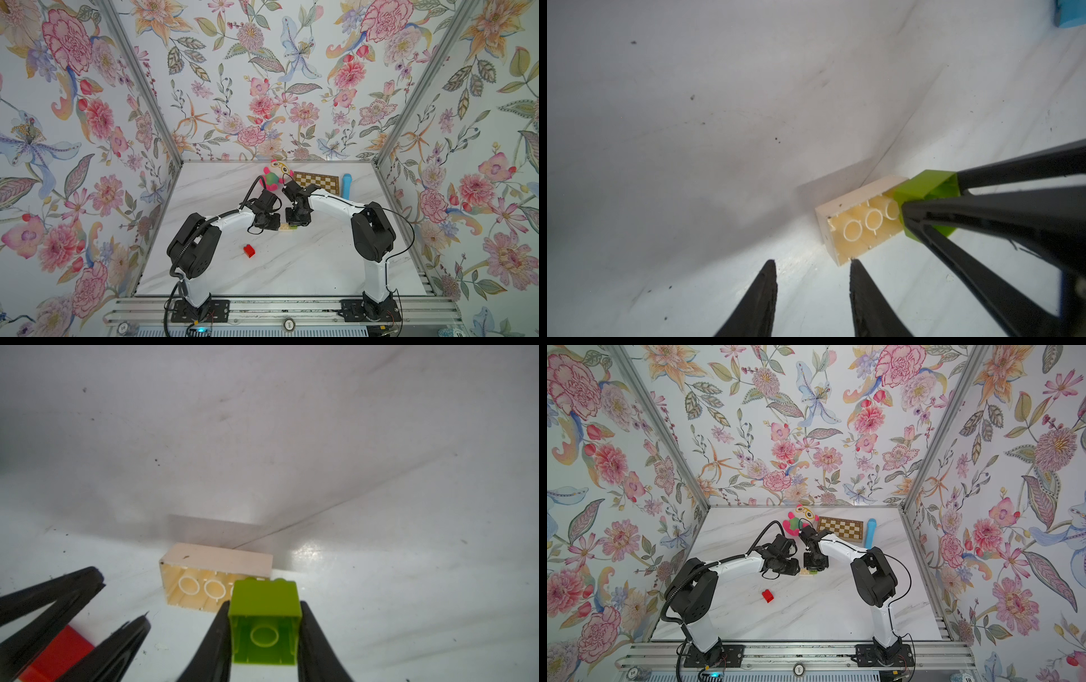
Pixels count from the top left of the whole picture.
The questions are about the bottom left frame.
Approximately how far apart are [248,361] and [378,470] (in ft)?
0.27

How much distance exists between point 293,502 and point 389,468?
52 mm

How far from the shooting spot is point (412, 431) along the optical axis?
89 mm

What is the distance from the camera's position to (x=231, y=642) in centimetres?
8.1

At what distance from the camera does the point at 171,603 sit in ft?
0.38

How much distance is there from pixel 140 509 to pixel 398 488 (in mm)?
155

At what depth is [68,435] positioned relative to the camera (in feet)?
0.37

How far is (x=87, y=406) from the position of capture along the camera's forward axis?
106 millimetres

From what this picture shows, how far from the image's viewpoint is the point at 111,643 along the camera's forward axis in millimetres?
80

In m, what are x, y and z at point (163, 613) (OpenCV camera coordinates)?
(-0.083, 0.082, 0.155)

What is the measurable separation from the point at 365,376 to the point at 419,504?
2.63 inches

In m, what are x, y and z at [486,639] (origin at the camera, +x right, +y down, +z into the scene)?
(0.145, 0.080, 0.122)

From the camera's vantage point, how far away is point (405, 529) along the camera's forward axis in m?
0.10

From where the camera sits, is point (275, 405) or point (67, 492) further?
point (67, 492)

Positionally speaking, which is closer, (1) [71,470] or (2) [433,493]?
(2) [433,493]

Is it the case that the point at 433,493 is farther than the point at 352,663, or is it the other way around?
the point at 352,663

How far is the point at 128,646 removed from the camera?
0.287 feet
